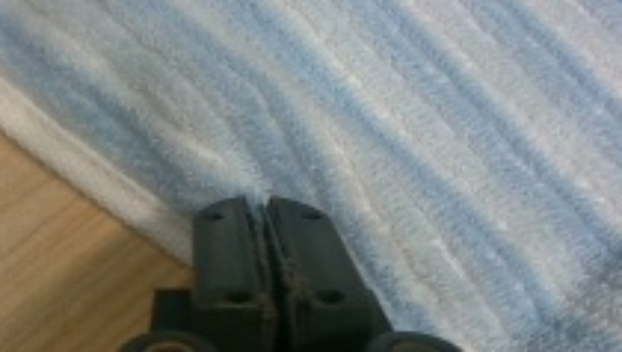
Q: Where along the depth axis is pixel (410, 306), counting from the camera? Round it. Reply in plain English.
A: Roughly 5 inches.
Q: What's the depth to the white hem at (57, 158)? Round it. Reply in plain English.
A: The camera is 4 inches from the white hem at (57, 158).
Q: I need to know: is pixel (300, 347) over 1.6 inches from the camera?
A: Yep
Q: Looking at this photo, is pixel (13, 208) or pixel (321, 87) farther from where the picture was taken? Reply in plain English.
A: My answer is pixel (321, 87).
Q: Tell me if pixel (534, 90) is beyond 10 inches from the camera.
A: Nope
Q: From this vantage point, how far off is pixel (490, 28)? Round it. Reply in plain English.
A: I'd say 5 inches.
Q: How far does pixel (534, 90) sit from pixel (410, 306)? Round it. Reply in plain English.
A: Best guess: 2 inches.
